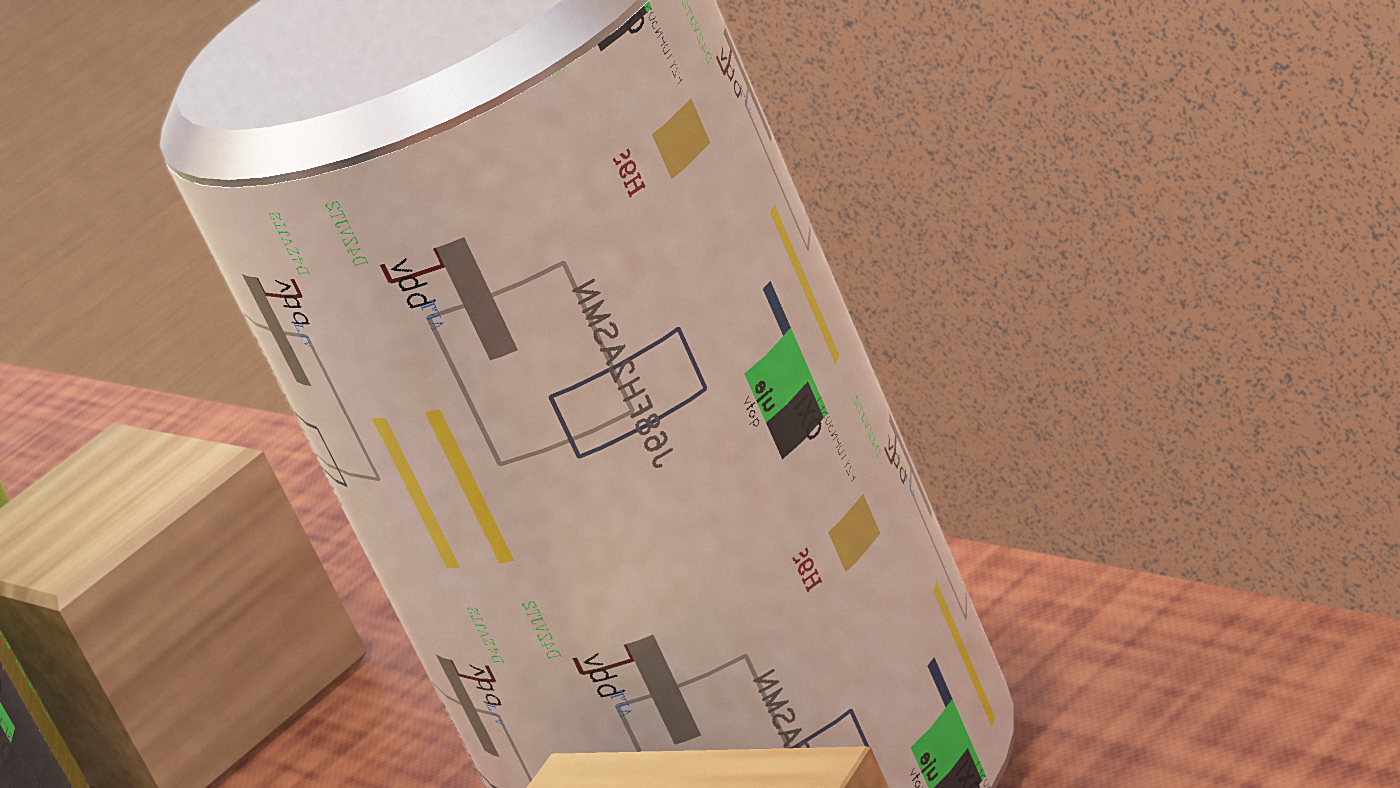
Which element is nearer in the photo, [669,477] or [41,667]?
[669,477]

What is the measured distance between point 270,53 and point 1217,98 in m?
0.513

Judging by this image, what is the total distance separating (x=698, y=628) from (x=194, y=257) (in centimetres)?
256.1

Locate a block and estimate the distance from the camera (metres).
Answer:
(167,607), 0.523 metres

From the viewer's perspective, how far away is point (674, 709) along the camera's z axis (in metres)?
0.419

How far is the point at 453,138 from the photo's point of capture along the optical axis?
0.386 m

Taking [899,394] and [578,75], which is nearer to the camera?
[578,75]

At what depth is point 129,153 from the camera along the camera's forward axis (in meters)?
3.232

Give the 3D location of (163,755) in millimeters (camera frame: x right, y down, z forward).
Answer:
(-79, 53, 525)

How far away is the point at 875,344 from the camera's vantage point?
106.5cm

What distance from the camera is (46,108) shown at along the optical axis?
3.445 meters

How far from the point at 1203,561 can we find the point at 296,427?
0.438 meters

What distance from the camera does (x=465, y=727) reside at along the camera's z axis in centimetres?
43.8

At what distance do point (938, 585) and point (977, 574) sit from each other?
6.1 cm

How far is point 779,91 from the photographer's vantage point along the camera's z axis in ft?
3.361

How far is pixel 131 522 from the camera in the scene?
1.719ft

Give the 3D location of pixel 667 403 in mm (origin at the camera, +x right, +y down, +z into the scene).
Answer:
(-4, 1, 404)
